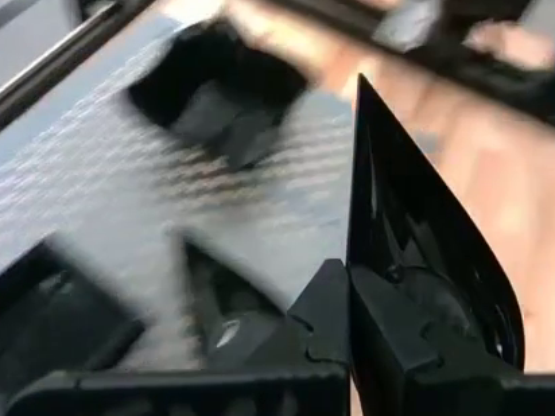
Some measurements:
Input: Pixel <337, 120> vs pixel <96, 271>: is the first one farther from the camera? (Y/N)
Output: Y
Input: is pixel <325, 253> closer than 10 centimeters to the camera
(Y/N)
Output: N
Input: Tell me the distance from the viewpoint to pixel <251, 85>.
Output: 28.8 centimeters
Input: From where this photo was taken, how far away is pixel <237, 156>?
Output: 26.9 centimeters
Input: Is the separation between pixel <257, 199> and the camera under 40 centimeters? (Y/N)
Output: Y
